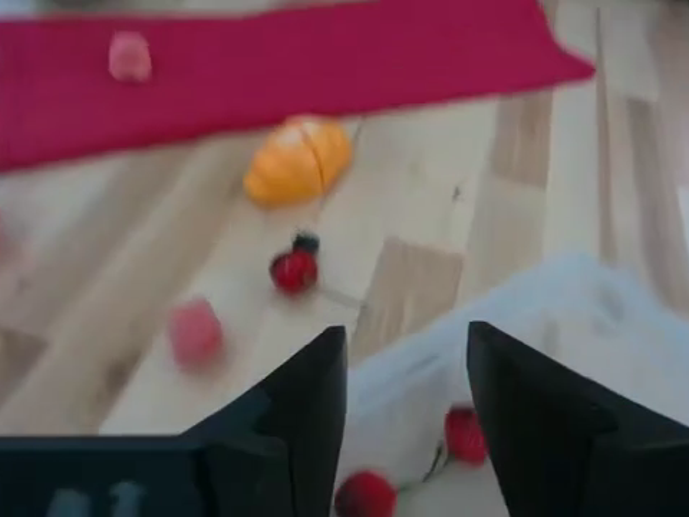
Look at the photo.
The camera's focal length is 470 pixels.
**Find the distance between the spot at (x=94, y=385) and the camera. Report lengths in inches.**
approximately 8.2 inches

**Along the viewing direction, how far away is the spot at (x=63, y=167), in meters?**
approximately 0.288 meters

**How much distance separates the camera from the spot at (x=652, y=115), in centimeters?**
approximately 35.3 centimeters

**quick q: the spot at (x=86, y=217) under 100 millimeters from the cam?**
no

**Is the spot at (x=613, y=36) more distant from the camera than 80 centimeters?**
no

